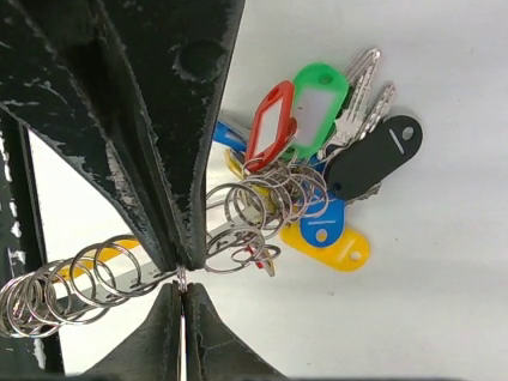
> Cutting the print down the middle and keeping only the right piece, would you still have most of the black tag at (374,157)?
yes
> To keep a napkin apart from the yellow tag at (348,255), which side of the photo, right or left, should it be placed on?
left
